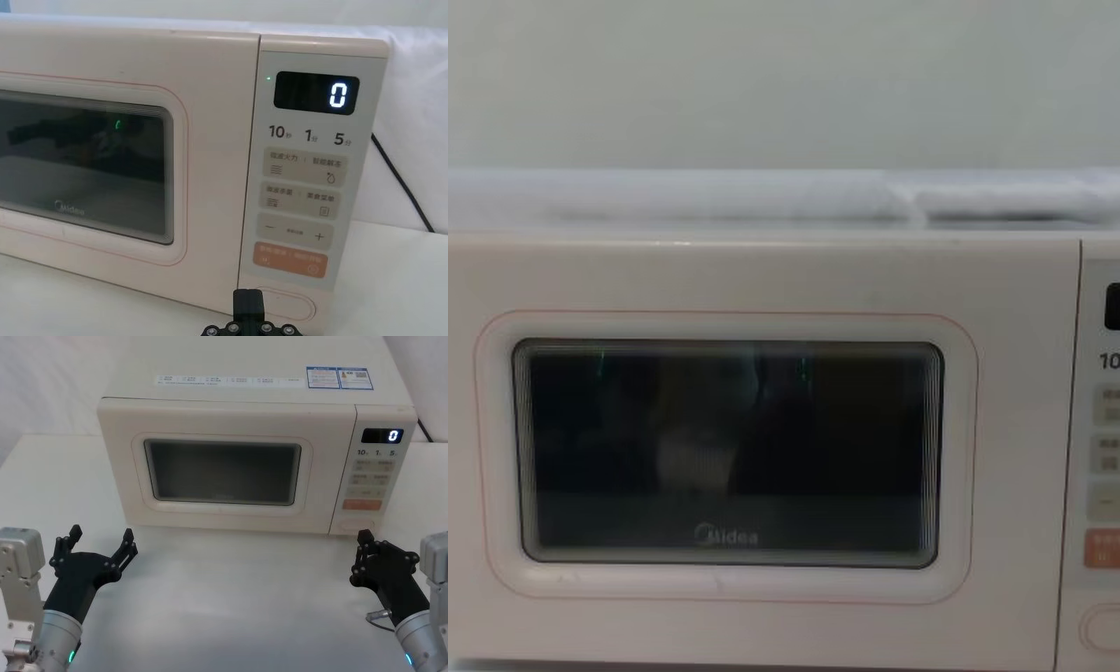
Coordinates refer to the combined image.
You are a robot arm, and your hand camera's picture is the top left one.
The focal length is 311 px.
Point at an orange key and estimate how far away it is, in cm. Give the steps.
Location: (293, 260)
Edges: (254, 252), (326, 267)
Size in pixels = sqrt((326 - 254)**2 + (267 - 252)**2) = 74 px
True size ~ 5.8 cm
Distance = focal length * true size / size in pixels = 311 * 5.8 / 74 = 24.4 cm
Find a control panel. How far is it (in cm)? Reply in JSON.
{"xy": [307, 168], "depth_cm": 22.0}
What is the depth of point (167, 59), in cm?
22.0
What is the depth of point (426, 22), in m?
0.407
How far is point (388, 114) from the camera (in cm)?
45.1
